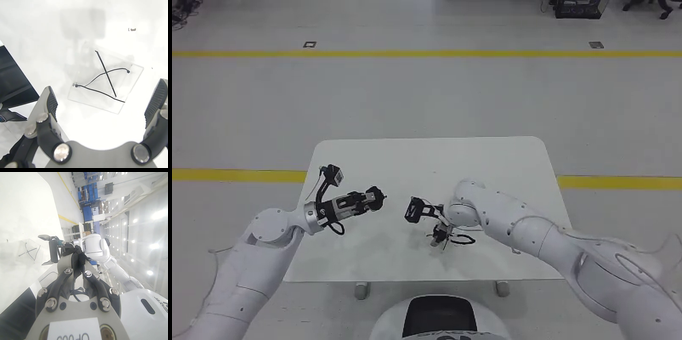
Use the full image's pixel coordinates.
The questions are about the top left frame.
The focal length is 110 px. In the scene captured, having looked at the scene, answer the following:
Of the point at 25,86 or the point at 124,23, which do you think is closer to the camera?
the point at 124,23

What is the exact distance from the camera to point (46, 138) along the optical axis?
0.245 ft

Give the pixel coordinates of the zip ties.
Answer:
(107, 72)

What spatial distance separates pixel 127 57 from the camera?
17.1 centimetres

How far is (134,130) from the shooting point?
24.6 centimetres

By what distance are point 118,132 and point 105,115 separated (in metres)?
0.062

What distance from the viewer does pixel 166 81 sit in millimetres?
80

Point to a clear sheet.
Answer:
(129,86)

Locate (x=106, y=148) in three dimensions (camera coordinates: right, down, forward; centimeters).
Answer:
(6.4, 17.4, 28.9)

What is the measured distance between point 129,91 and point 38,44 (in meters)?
0.189

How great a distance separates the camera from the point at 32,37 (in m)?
0.189

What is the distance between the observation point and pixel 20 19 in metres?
0.180

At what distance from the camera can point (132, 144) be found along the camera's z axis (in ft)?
0.193

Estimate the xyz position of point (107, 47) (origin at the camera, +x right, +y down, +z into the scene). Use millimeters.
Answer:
(42, -62, 171)

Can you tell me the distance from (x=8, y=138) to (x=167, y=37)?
5.774ft

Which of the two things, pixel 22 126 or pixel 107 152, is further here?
pixel 22 126

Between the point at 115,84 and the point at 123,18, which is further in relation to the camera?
the point at 115,84

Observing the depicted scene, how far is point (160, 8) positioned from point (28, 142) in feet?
0.716

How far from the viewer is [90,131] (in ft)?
0.887
